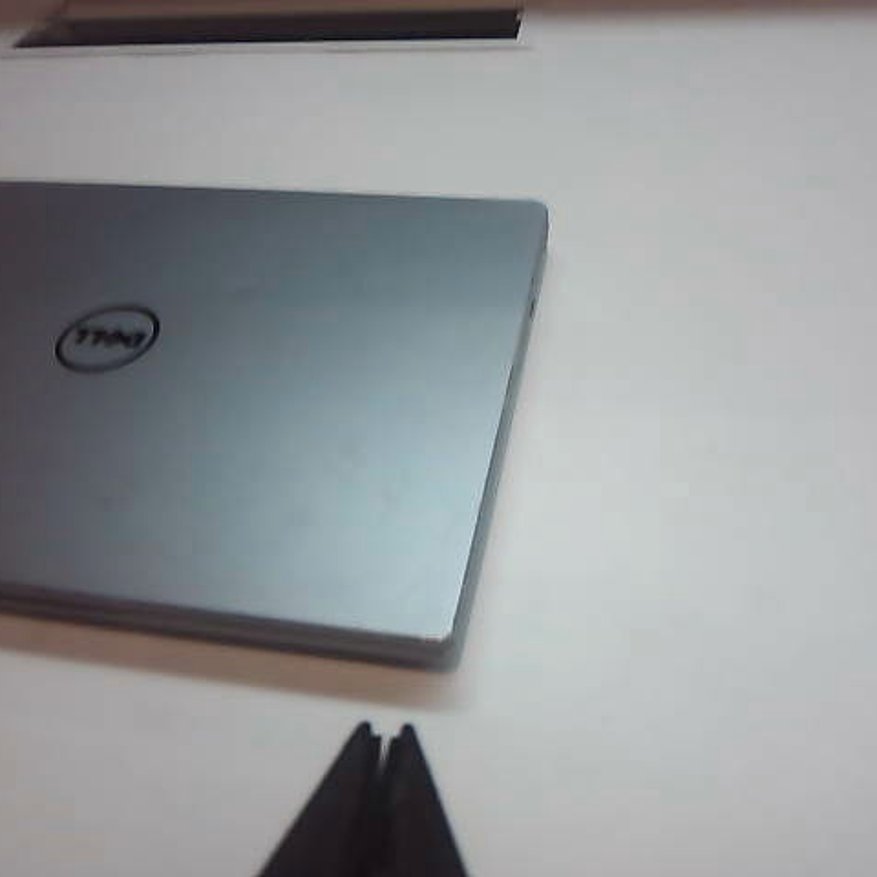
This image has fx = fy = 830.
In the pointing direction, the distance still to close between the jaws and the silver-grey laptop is nineteen centimetres.
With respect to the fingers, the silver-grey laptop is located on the left.
